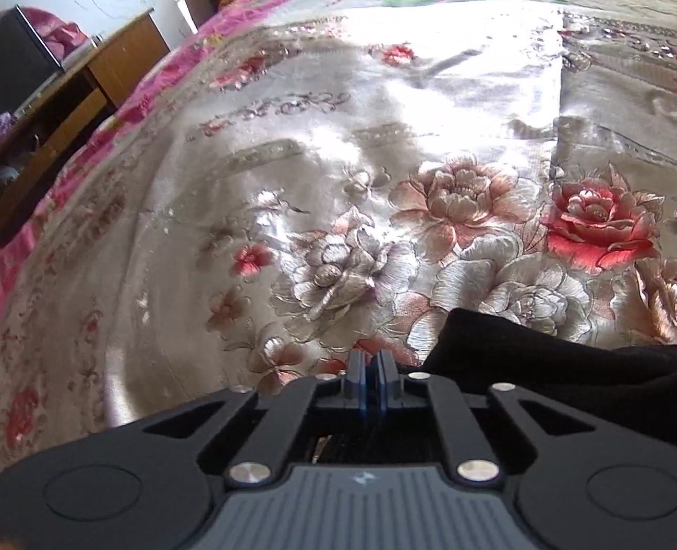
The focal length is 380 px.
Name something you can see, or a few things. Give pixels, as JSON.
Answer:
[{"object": "pants", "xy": [603, 386]}]

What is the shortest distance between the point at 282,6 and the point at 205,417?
3.514 ft

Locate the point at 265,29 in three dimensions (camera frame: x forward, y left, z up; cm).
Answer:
(69.3, 16.1, 51.2)

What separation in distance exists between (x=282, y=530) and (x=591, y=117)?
15.66 inches

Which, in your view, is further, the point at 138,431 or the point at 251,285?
the point at 251,285

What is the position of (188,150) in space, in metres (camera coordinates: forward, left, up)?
(0.436, 0.185, 0.150)

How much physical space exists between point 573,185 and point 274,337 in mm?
256

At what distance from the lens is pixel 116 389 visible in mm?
283

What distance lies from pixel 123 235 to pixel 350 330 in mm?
314

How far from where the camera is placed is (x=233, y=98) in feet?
1.635

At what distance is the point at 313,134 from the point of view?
398 mm

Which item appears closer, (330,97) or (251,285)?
(251,285)

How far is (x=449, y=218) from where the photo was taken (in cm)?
28.9

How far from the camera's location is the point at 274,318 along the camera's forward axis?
0.271 metres

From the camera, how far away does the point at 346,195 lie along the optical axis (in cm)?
33.3

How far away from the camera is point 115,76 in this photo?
1.092 m

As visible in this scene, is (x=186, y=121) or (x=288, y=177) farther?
(x=186, y=121)

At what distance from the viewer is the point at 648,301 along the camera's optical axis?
0.195 metres
